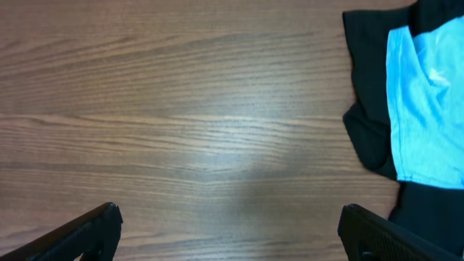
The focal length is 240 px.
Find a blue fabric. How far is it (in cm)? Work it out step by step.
Location: (424, 56)
Edges: (425, 33), (425, 184)
Size in pixels = 184 - 33 = 151 px
Real size ≈ 18.1 cm
Depth = focal length * real size / size in pixels = 240 * 18.1 / 151 = 28.8 cm
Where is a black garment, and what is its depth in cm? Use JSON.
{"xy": [370, 25], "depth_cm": 31.0}
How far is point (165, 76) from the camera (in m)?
0.339
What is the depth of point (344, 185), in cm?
30.2
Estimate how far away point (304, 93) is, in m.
0.318
